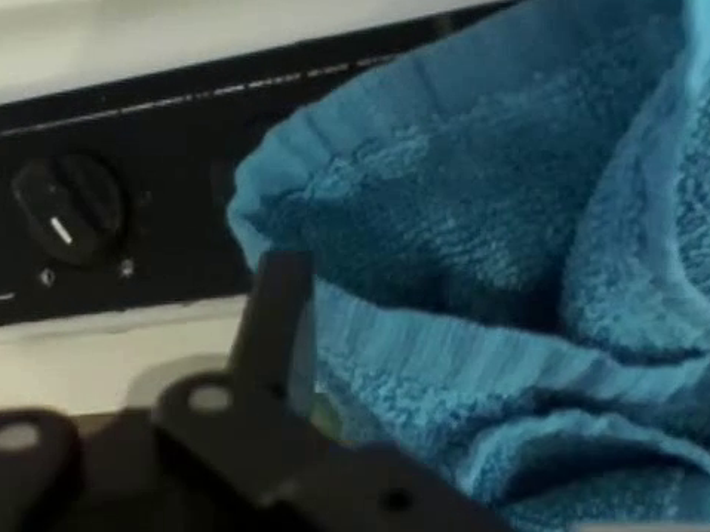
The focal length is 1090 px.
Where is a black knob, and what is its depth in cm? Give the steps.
Location: (67, 193)
Opposite edges: (52, 160), (98, 260)
Span in the image = sqrt((98 - 52)**2 + (260 - 160)**2) = 110 px
Actual span ~ 2.4 cm
Distance from the camera = focal length * actual span / span in the image = 1090 * 2.4 / 110 = 23.8 cm
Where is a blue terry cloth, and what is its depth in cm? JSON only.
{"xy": [561, 193], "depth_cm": 20.1}
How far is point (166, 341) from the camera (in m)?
0.269
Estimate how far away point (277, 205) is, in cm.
21.1
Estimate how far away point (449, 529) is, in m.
0.087
